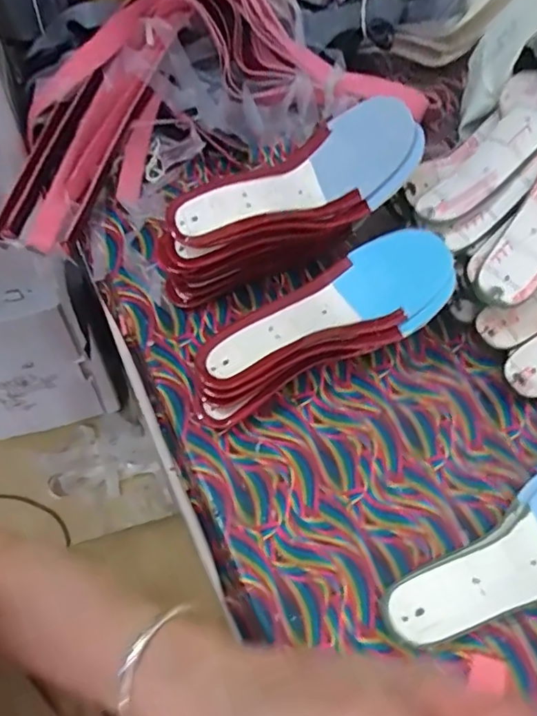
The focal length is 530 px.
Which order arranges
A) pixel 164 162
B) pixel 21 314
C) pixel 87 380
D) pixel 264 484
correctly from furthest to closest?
1. pixel 87 380
2. pixel 21 314
3. pixel 164 162
4. pixel 264 484

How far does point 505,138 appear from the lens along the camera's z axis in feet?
1.752

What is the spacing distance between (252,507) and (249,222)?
24.8 cm

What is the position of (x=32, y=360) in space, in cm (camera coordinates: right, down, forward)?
(-43.6, 1.1, 97.2)

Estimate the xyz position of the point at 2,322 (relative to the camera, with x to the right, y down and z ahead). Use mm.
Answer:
(-438, -52, 875)

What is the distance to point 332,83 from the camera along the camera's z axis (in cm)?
69.2

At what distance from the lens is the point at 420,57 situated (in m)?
0.787

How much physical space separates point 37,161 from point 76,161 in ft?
0.182

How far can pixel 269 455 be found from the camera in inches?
18.09

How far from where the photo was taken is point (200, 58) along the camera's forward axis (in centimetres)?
70.2

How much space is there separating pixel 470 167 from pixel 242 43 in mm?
341

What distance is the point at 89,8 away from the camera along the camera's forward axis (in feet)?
2.240

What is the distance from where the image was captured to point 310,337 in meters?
0.467

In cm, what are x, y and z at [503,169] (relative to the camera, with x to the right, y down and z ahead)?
(21.0, -16.4, 52.4)

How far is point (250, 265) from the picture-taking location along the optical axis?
525mm

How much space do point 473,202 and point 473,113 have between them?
0.570 feet

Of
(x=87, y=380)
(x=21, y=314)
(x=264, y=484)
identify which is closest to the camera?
(x=264, y=484)

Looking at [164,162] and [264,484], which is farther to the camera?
[164,162]

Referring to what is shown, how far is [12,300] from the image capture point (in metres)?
0.865

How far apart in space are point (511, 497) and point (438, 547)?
80 millimetres

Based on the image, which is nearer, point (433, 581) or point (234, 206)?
point (433, 581)

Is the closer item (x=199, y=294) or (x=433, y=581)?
(x=433, y=581)

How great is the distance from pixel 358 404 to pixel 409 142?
0.777ft
